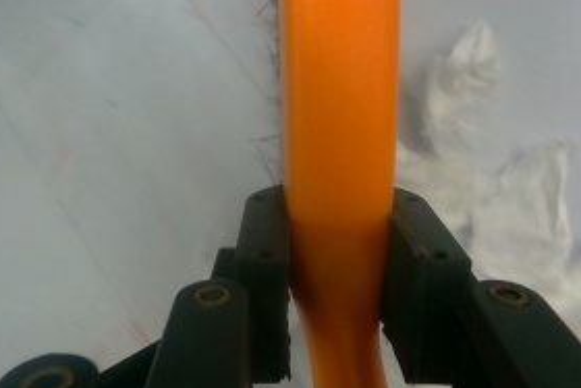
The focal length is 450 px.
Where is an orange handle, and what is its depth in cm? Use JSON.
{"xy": [337, 137], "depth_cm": 8.5}
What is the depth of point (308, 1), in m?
0.08
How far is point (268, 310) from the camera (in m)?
0.08
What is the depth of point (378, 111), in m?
0.09
